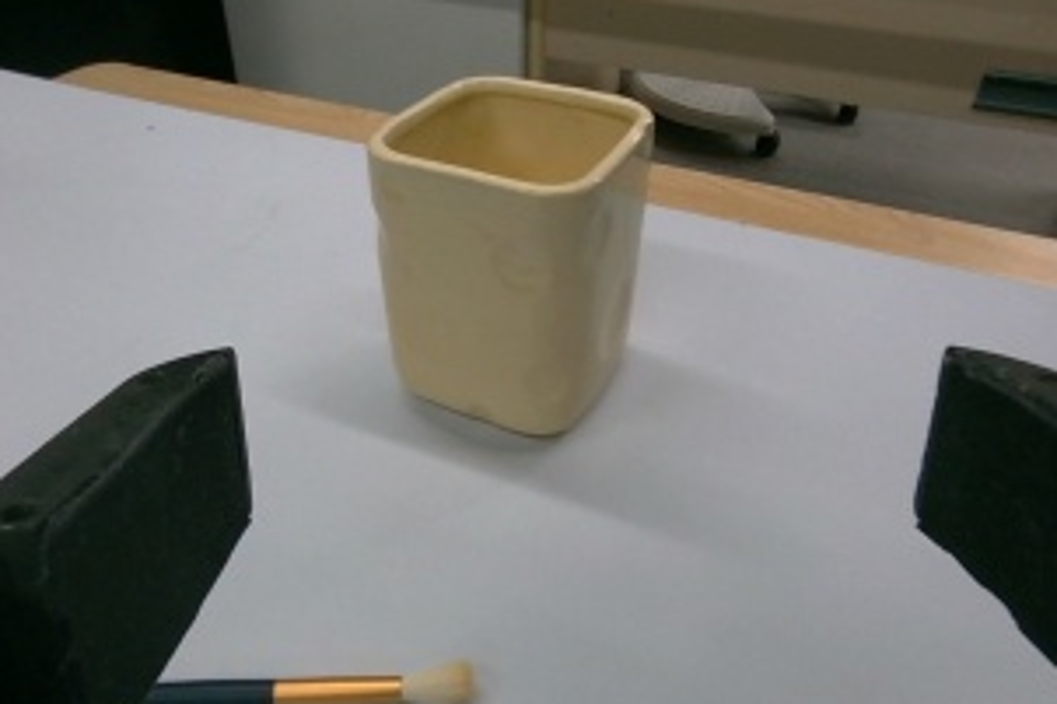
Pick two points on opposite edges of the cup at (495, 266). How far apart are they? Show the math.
Real span: about 12.9 cm
Edge pixels: (476, 419), (519, 78)
Apparent span = sqrt((519 - 476)^2 + (419 - 78)^2) = 344 px
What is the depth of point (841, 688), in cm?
21.1
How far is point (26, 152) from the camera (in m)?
0.495
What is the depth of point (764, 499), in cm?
26.5
